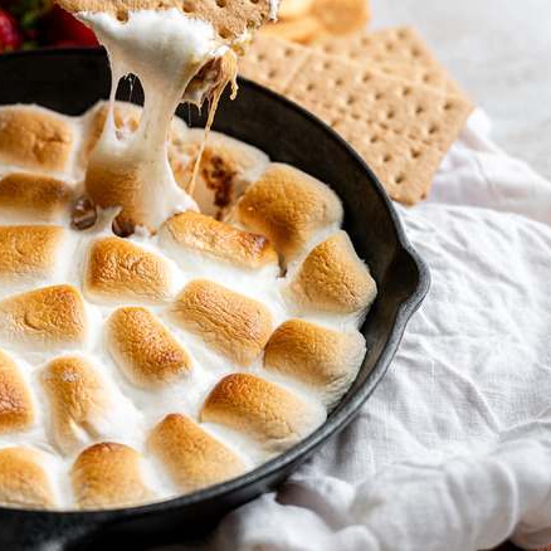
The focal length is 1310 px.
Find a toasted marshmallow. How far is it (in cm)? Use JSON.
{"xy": [261, 411], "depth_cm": 40.2}
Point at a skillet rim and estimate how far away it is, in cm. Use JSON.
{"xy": [54, 516], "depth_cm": 36.4}
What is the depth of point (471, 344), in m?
0.447
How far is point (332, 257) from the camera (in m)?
0.445
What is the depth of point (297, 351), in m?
0.419
